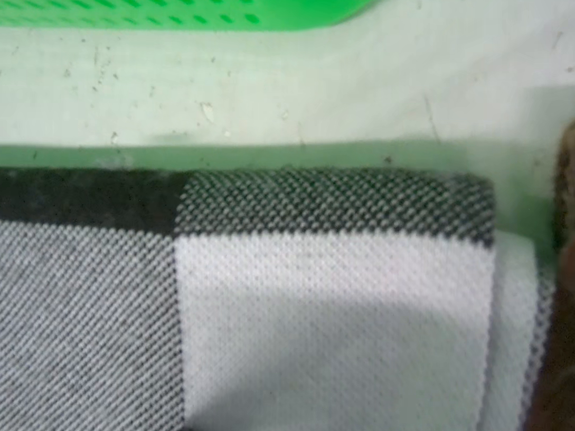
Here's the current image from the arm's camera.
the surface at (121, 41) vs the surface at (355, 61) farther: the surface at (121, 41)
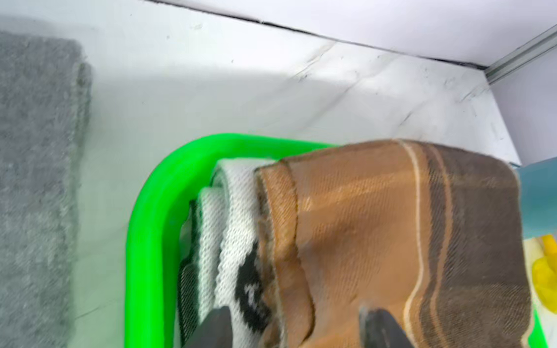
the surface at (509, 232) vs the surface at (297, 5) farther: the surface at (297, 5)
